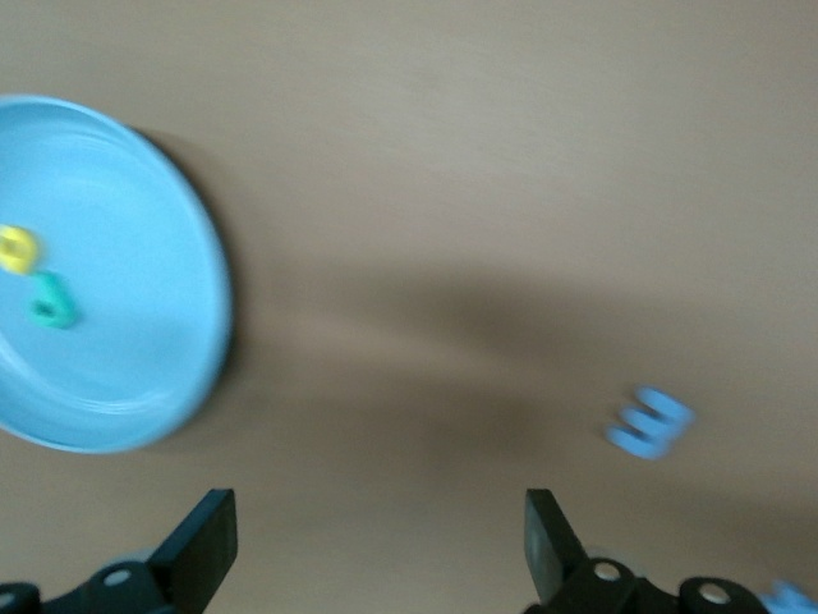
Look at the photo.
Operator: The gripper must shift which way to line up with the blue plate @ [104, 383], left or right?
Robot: From what I can see, left.
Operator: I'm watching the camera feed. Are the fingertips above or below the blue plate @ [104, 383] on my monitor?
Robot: In the frame, the fingertips are below the blue plate @ [104, 383].
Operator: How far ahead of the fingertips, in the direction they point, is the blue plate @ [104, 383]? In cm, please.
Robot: 13.8 cm ahead.
